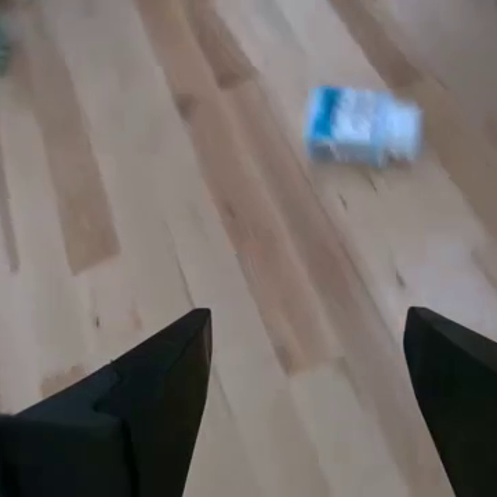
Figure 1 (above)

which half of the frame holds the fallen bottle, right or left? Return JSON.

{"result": "right"}

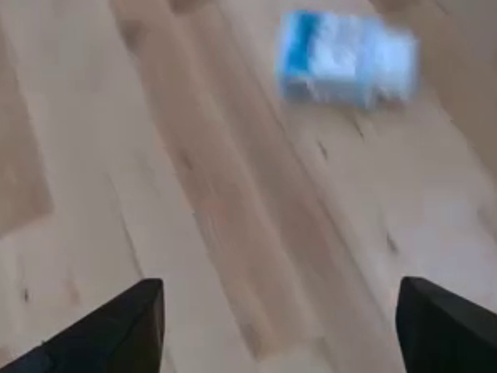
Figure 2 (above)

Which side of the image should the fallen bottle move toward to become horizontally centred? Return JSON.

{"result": "left"}

